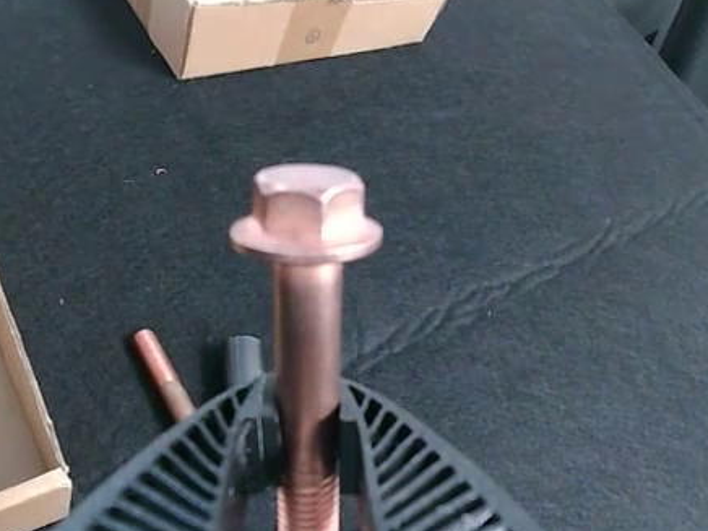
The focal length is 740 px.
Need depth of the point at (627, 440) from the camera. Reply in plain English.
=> It's roughly 37.8cm from the lens.
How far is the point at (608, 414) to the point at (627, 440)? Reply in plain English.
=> Close to 1.6cm.
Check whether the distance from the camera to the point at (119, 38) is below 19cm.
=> no
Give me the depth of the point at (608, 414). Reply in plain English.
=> That's 38.3cm.
